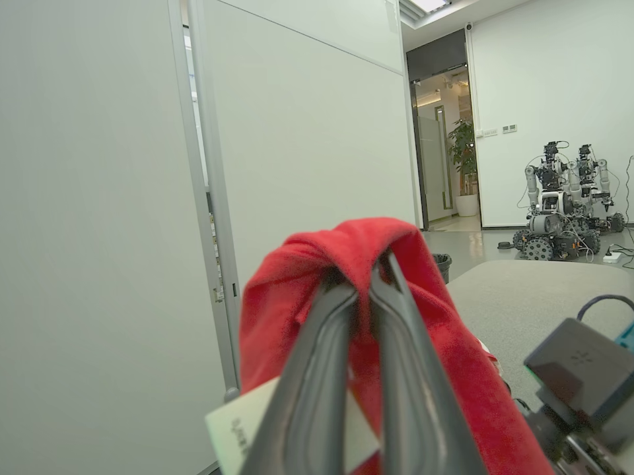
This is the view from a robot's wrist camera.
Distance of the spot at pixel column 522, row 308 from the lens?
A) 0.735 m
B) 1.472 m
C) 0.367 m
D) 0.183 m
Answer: A
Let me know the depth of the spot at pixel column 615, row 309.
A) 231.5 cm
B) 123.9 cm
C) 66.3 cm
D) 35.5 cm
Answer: C
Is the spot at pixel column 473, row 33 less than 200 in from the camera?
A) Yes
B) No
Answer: A
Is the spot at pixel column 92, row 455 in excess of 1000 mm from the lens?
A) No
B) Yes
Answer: A
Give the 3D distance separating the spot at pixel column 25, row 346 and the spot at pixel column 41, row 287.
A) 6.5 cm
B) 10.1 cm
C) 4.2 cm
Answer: B
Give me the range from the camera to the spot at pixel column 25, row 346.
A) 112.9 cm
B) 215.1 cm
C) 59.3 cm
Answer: C
